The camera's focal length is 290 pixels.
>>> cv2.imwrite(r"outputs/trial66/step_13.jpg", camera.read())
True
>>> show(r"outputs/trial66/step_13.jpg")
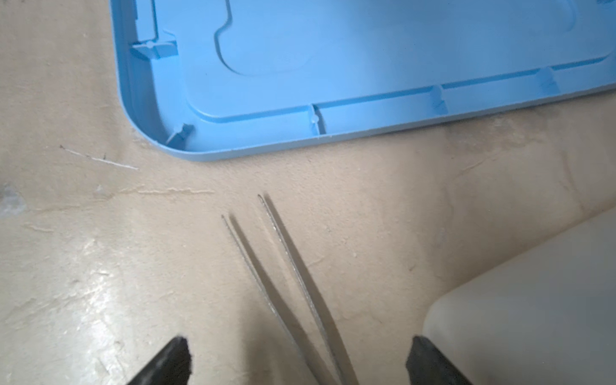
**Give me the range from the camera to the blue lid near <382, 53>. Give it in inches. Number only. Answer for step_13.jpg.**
6.8

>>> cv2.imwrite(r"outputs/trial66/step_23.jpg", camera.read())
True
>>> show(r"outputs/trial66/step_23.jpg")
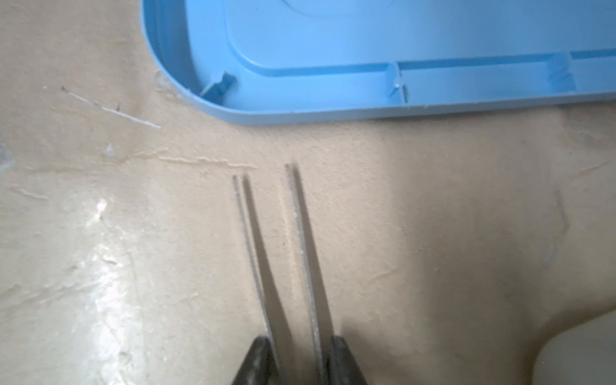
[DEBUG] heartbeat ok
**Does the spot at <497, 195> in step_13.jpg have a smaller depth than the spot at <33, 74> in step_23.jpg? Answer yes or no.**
no

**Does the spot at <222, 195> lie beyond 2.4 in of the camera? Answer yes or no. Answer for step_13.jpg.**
yes

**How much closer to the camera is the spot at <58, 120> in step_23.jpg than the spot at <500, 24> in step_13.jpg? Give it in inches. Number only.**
3.3

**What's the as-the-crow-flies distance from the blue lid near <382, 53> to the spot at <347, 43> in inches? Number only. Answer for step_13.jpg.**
0.8

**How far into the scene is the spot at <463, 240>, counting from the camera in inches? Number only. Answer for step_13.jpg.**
6.1

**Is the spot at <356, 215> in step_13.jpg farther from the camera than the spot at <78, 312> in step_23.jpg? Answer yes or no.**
yes

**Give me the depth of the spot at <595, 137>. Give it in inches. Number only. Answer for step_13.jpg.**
7.2

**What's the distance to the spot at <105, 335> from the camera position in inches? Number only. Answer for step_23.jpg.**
3.7

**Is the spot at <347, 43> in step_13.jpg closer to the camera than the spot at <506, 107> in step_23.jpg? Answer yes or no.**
no

